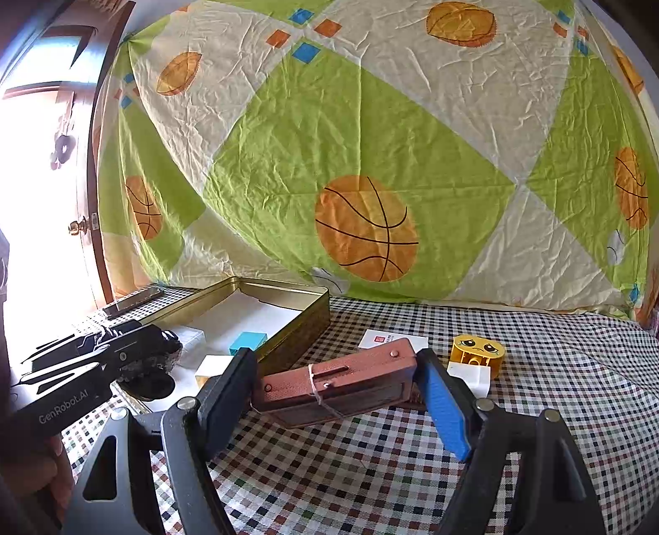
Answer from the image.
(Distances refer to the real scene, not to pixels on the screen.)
1. How far would I have to move to get from pixel (292,342) to pixel (492,206) in a straight line? Tell me briefly.
Around 33.2 centimetres, point to point.
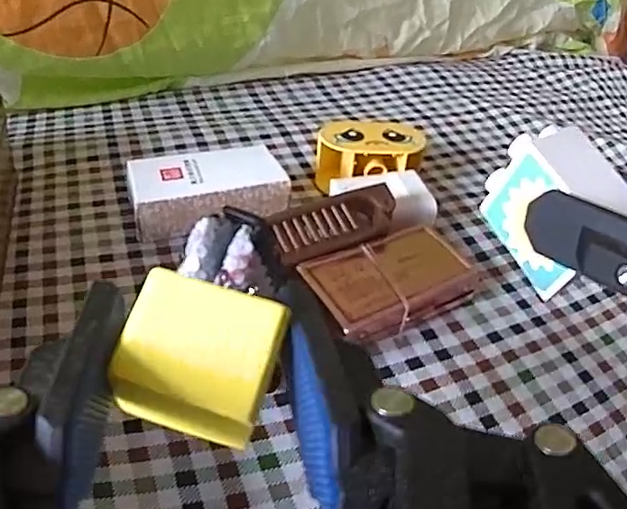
2. How far would I have to move to get from pixel (355,448) to pixel (293,138) in a straight line? Tell me briefly.
Around 29.7 centimetres, point to point.
